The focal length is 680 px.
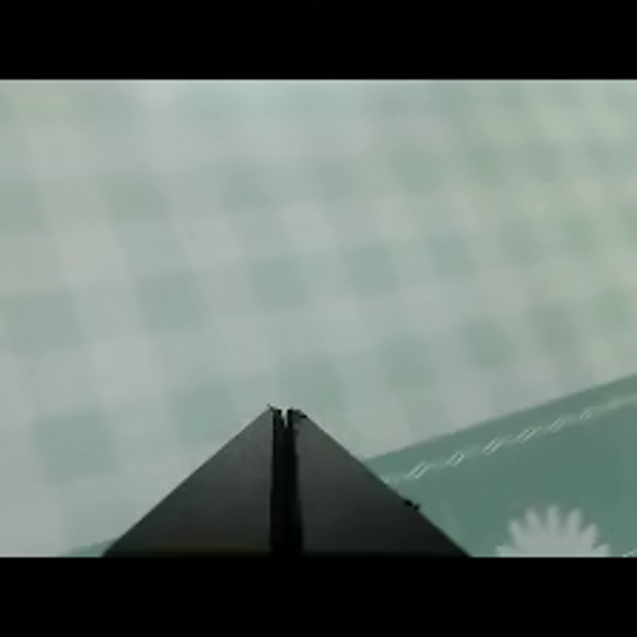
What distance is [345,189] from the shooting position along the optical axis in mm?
523

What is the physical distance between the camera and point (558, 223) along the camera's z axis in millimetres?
611

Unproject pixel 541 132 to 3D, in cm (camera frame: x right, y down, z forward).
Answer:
(22.8, -18.4, 63.5)

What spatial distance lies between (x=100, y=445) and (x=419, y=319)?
0.25 m

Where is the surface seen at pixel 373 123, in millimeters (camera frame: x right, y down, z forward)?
(63, -168, 555)

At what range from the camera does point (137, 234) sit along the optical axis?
0.44 m

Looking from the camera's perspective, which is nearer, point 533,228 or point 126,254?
point 126,254

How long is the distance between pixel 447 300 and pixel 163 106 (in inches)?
9.98

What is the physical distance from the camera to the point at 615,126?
0.68 meters

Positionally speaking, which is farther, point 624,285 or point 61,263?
point 624,285

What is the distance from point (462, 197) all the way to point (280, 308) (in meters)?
0.21

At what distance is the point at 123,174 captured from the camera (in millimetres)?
444

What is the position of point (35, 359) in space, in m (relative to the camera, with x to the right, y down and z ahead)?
(-0.148, 0.017, 0.387)

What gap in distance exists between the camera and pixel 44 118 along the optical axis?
431 mm

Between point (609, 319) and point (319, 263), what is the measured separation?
0.927 feet

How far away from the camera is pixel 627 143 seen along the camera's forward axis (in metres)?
0.67

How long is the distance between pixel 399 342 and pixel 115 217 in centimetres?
21.6

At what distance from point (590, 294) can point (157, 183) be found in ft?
1.26

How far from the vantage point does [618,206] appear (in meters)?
0.65

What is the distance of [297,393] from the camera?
1.476ft
